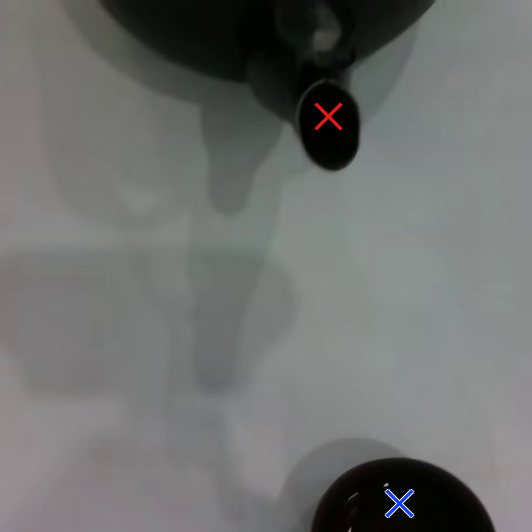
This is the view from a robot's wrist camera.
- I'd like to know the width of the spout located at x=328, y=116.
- 13 millimetres
